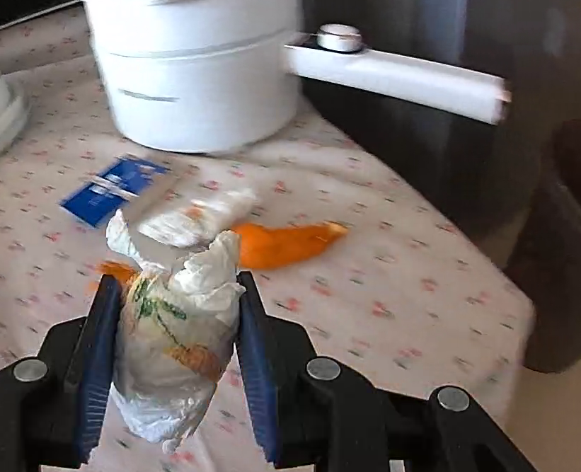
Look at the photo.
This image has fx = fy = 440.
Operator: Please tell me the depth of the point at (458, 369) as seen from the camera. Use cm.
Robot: 26.6
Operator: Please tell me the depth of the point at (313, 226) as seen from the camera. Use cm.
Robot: 32.8
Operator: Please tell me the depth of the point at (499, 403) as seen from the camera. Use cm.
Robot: 29.1
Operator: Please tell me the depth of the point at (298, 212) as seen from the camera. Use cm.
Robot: 37.2
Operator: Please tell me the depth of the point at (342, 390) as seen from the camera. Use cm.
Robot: 8.0
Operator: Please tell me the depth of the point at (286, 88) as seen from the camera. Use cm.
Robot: 41.9
